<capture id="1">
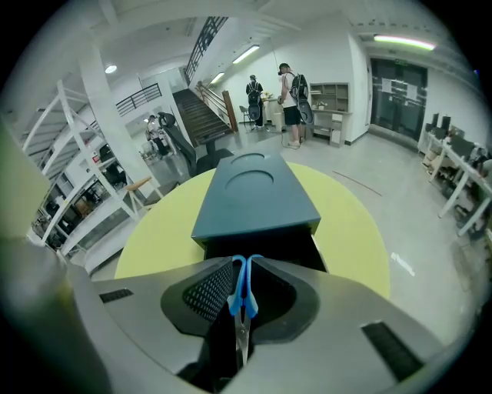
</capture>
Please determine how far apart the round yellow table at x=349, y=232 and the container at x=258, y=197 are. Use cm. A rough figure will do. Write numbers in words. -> sixteen centimetres
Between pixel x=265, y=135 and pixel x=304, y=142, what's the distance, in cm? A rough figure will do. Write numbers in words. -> eighty-six centimetres
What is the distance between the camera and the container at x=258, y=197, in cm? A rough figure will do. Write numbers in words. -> fifteen centimetres
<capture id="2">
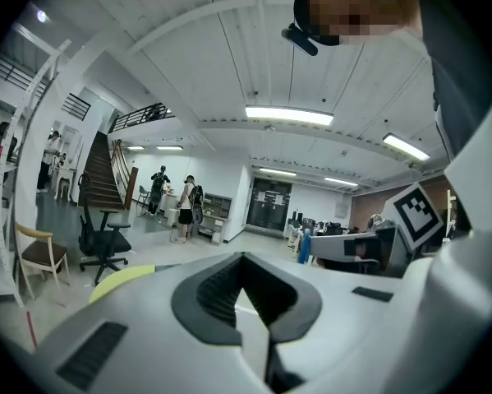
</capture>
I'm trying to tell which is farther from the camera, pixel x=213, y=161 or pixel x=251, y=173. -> pixel x=251, y=173
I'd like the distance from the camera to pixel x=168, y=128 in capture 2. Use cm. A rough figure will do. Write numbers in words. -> two hundred fifty-five centimetres
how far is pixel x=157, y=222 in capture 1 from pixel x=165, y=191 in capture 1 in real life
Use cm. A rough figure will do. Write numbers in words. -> one hundred two centimetres
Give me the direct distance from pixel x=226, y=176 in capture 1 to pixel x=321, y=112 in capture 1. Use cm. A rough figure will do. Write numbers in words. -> two hundred seventy centimetres
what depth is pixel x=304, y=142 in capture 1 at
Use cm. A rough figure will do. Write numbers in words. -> two hundred fifteen centimetres
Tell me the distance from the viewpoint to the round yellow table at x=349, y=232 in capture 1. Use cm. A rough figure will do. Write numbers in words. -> fourteen centimetres
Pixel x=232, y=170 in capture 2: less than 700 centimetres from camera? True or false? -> true
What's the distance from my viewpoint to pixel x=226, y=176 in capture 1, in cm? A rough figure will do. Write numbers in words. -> twenty-one centimetres
